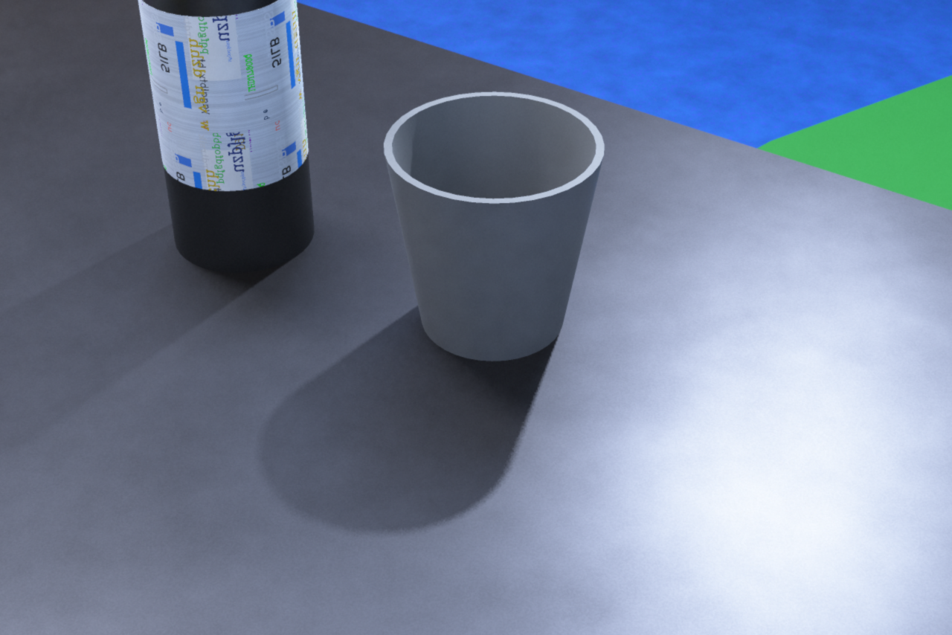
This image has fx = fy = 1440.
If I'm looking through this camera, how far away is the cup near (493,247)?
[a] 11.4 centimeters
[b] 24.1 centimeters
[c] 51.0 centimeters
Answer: [c]
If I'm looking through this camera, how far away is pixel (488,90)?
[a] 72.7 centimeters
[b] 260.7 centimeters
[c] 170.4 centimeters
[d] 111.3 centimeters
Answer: [a]
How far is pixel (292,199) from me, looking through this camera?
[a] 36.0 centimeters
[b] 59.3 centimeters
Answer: [b]
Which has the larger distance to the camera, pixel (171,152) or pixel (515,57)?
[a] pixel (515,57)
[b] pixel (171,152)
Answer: [a]
